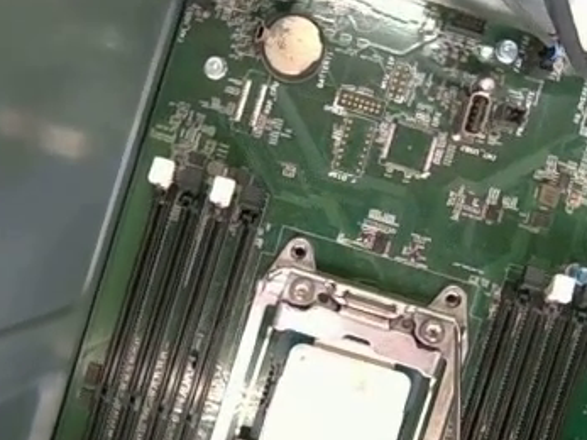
Depth reading at the cpu cover located at 357,319 (mm)? Reply in plain English. It's about 226 mm away.
how about the point at 281,437, is it farther than 490 mm from the camera
Yes or no? no
How far do you reckon the point at 281,437 is from the cpu cover located at 357,319 (mm)? Reply in plain English. Around 47 mm.
